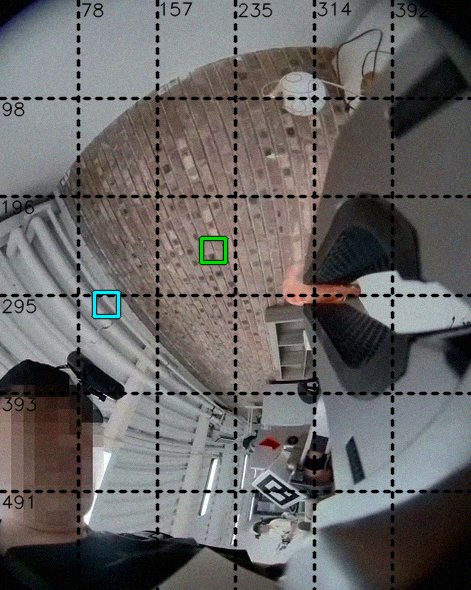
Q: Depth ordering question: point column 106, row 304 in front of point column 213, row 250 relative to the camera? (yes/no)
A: No.
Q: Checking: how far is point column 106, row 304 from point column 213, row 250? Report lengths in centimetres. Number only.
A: 106.8
